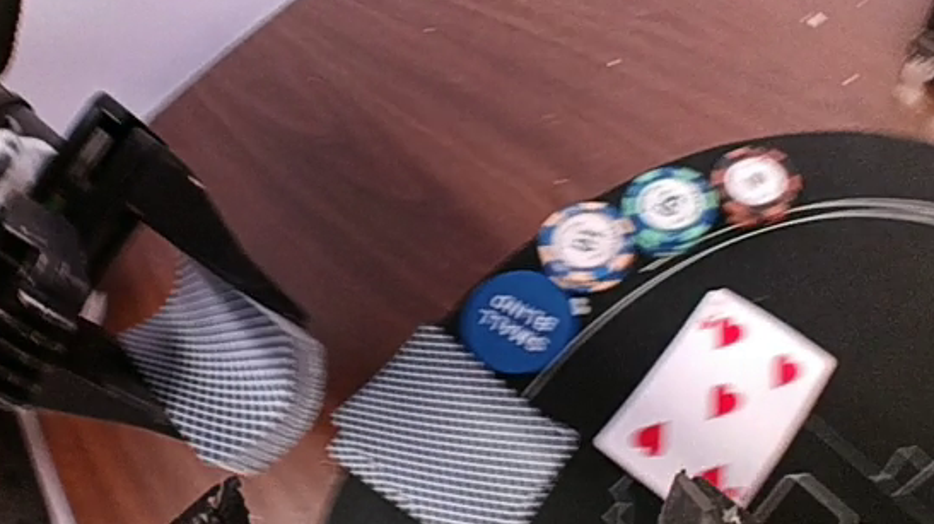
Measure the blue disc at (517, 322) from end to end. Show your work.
Real size ≈ 4.5 cm
Opposite edges: (482, 361), (552, 284)
Size in the image = √((552 - 482)² + (361 - 284)²) = 104 px
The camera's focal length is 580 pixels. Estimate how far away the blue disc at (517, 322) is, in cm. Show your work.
Distance from the camera = focal length · real size / size in the image = 580 · 4.5 / 104 = 25.1 cm
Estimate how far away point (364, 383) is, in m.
0.25
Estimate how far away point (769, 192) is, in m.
0.24
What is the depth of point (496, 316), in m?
0.25
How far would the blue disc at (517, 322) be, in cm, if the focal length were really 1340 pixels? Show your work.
Distance from the camera = focal length · real size / size in the image = 1340 · 4.5 / 104 = 58.0 cm
